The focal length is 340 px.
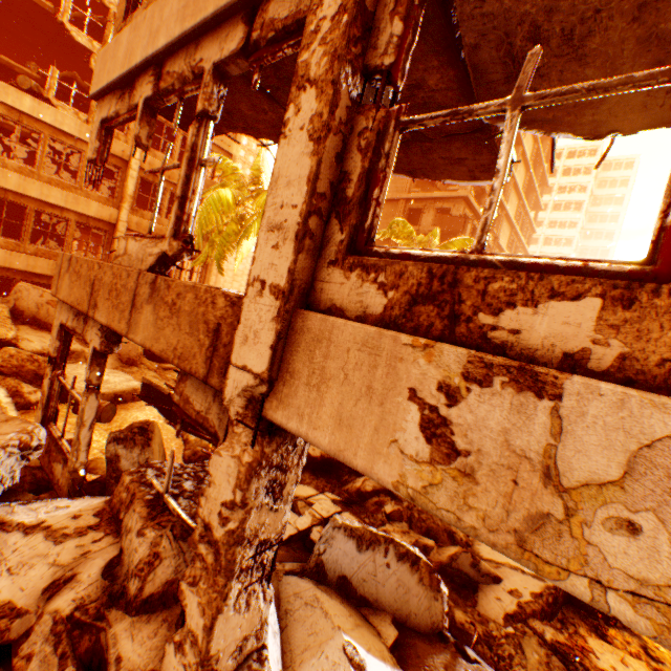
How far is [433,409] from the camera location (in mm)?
1402

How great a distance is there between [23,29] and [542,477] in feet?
98.1

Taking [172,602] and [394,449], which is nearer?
[394,449]

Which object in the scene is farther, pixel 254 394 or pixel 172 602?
pixel 172 602

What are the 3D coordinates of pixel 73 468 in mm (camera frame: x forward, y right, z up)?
(4211, -3283, -1665)

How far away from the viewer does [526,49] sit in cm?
273

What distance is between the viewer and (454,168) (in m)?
4.99

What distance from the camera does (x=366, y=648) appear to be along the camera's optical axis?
303cm

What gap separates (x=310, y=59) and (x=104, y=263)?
3.29 meters

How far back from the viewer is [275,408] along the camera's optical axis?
197cm

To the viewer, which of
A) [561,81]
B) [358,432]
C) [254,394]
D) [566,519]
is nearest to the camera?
[566,519]

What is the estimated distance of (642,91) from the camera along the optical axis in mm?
2742

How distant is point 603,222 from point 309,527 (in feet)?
261

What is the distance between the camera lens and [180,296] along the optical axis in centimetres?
276

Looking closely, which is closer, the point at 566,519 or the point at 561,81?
the point at 566,519

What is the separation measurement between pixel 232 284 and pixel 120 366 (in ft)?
211

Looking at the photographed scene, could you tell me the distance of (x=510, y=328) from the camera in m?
1.37

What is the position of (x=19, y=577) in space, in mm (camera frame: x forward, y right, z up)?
(2756, -2597, -1985)

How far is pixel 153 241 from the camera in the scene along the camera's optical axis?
3426mm

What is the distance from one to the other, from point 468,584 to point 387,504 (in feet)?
5.15

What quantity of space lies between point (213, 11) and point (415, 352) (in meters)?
3.56

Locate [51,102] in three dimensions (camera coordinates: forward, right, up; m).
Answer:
(13.55, -11.45, 9.42)

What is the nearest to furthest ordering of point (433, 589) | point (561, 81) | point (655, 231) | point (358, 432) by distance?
1. point (655, 231)
2. point (358, 432)
3. point (561, 81)
4. point (433, 589)
